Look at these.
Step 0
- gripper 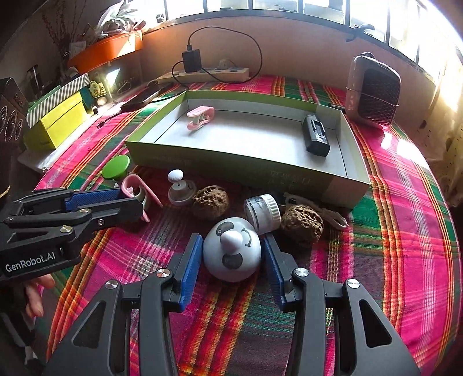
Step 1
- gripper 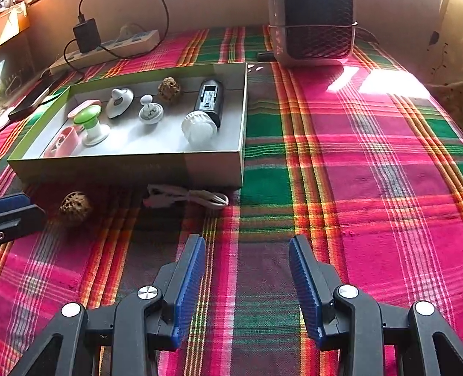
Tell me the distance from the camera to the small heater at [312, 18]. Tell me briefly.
Its depth is about 26.0 centimetres.
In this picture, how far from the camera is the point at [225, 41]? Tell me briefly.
I'd say 42.3 centimetres.
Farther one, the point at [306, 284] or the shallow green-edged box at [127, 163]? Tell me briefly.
The shallow green-edged box at [127, 163], by depth.
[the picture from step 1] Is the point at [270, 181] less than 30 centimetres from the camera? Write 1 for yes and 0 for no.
1
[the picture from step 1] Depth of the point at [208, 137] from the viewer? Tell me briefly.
About 22.0 centimetres.
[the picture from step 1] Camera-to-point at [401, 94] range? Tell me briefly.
26.9 centimetres, roughly.
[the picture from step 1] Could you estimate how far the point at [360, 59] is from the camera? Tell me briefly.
The depth is 34.7 centimetres.
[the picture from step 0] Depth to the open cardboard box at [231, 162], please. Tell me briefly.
Roughly 14.3 centimetres from the viewpoint.
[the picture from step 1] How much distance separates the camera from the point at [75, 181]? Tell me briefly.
20.6 centimetres, roughly.
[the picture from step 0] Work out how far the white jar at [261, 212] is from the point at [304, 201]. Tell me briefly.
Straight line: 4.1 centimetres.
